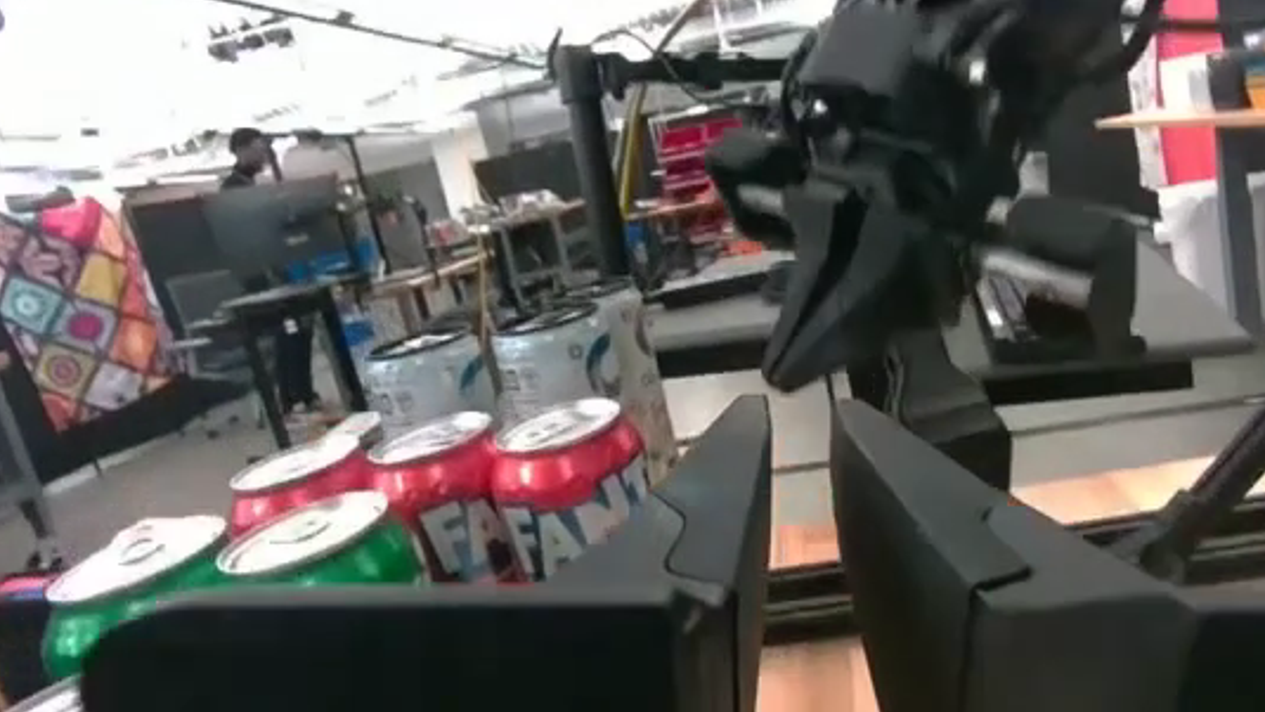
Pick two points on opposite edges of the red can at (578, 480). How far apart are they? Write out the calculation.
Real size ≈ 6.1 cm
Opposite edges: (502, 513), (644, 453)
Size in the image = √((644 - 502)² + (513 - 453)²) = 154 px
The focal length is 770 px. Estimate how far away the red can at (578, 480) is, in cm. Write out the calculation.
Distance from the camera = focal length × real size / size in the image = 770 × 6.1 / 154 = 30.5 cm
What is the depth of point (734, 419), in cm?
9.6
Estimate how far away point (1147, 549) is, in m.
0.534
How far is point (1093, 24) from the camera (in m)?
0.281
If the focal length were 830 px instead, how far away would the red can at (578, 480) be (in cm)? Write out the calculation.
Distance from the camera = focal length × real size / size in the image = 830 × 6.1 / 154 = 32.9 cm
